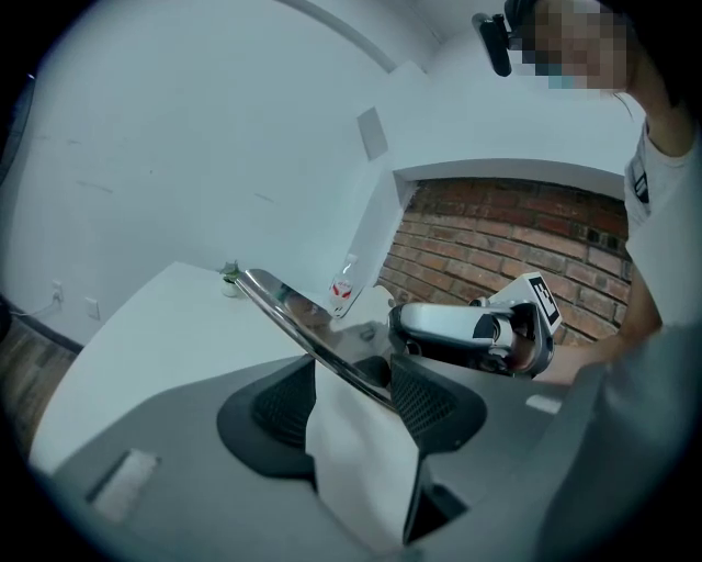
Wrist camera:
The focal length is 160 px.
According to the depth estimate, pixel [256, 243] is 599 millimeters from the camera.
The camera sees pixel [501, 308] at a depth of 113 millimeters.
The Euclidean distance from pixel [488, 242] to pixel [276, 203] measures 779 millimeters.
